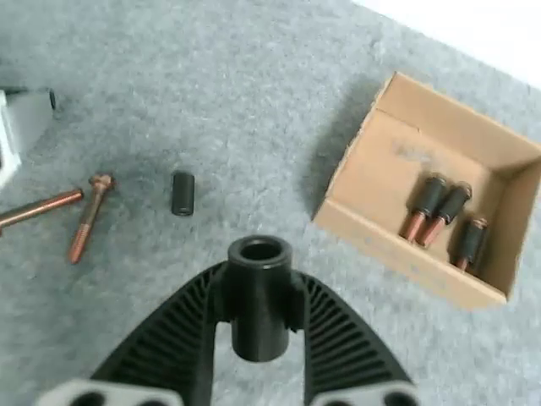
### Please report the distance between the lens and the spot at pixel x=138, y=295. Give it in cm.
29.0 cm.

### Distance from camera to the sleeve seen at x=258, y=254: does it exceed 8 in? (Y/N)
N.

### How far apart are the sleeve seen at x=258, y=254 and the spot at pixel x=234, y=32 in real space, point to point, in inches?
14.0 in.

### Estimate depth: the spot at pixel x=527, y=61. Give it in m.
0.424 m.

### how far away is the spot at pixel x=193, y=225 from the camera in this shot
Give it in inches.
12.5 in.

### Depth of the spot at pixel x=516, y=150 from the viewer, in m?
0.349 m.

